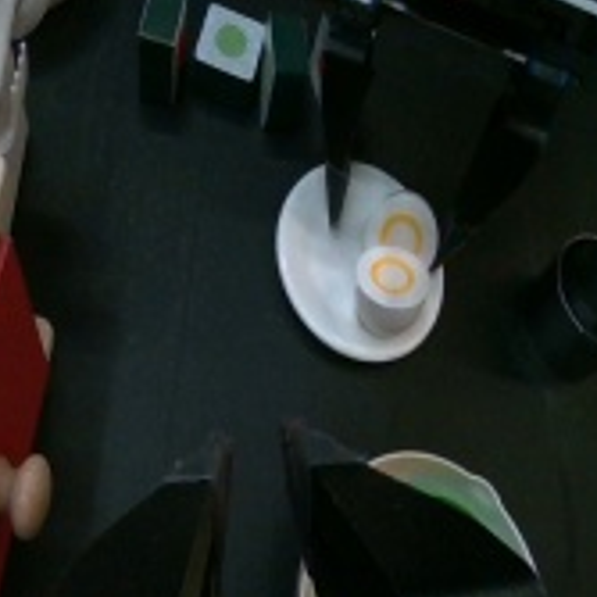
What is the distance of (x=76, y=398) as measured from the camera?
25.7 cm

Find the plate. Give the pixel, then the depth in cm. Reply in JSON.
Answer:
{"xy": [316, 273], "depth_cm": 30.6}

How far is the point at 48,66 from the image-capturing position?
0.317m

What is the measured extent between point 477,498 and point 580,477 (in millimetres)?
81

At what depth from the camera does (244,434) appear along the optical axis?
271mm

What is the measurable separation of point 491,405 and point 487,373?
0.014 meters

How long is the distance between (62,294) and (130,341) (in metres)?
0.039

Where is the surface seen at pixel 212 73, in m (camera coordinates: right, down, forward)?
(-0.049, -0.096, 0.325)

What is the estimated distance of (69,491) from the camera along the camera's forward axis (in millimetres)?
242

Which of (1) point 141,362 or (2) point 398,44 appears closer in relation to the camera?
(1) point 141,362

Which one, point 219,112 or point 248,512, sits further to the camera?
point 219,112

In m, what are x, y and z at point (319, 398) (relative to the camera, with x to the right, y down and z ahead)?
(0.011, 0.039, 0.287)

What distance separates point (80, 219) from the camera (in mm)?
289

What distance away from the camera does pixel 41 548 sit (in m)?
0.230

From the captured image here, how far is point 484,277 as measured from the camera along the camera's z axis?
33.7 centimetres

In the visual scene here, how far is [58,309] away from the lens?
27.0 centimetres

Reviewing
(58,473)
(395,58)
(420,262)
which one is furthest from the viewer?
(395,58)

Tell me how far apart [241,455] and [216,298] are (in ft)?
0.211
